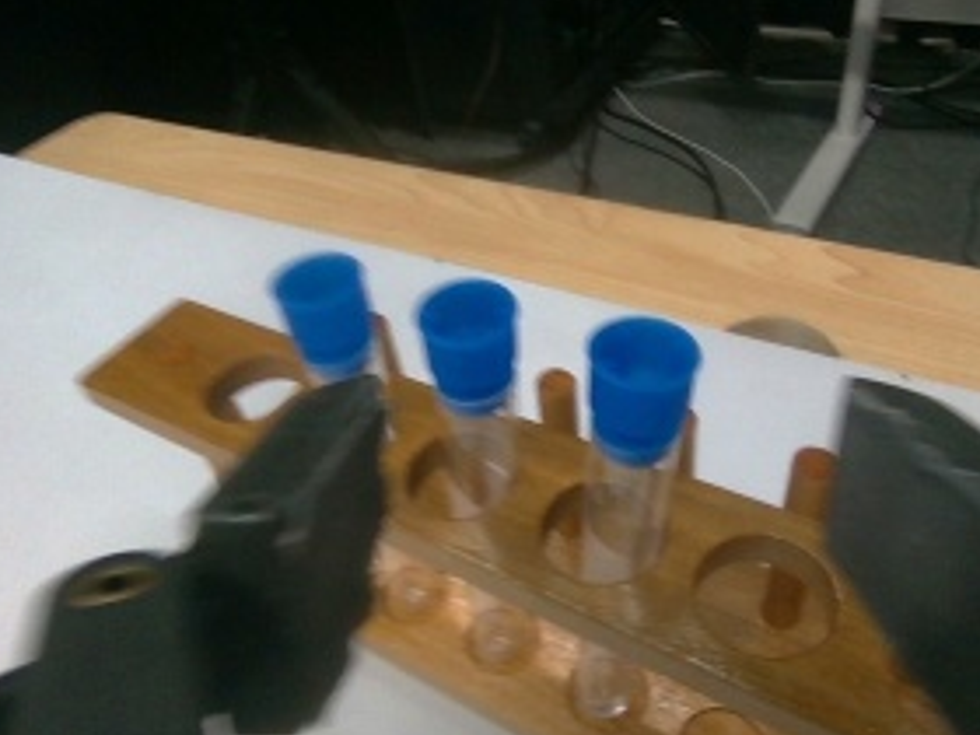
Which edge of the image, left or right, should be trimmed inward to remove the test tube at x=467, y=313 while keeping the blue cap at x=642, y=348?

left

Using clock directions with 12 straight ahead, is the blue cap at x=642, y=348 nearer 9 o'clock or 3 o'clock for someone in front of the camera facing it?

9 o'clock

